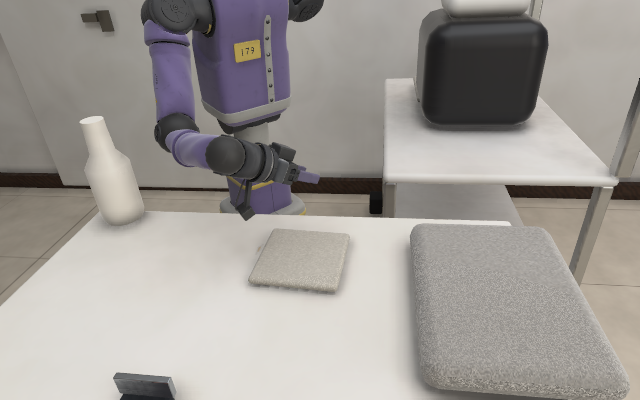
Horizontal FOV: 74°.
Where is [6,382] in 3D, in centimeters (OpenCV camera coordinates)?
(-44.3, 25.8, 60.3)

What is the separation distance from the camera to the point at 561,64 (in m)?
2.049

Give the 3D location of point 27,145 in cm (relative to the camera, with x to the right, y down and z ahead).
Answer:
(-185.6, -34.6, 270.7)

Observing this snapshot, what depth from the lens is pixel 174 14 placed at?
820mm

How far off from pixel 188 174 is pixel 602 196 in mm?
2137

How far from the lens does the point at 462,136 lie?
4.456 ft

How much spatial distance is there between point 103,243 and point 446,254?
0.680 m

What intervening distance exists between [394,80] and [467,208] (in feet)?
2.162

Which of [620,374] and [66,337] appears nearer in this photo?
[620,374]

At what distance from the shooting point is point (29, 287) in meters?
0.776

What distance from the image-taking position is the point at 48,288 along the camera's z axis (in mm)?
770

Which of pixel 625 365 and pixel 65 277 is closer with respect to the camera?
pixel 65 277

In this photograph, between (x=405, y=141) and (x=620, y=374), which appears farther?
(x=405, y=141)

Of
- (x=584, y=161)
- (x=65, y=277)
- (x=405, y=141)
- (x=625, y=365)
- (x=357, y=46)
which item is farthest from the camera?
(x=357, y=46)

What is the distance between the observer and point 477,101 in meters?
1.324

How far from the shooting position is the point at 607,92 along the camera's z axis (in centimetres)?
208.8

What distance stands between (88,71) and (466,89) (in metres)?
2.029

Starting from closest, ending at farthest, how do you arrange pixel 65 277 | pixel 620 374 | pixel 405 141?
pixel 620 374
pixel 65 277
pixel 405 141

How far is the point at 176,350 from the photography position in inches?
25.00

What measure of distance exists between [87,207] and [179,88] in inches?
81.59

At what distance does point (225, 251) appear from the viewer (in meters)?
0.836

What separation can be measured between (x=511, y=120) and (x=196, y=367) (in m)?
1.184

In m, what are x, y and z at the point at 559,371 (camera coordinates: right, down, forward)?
(0.290, 0.208, 0.517)
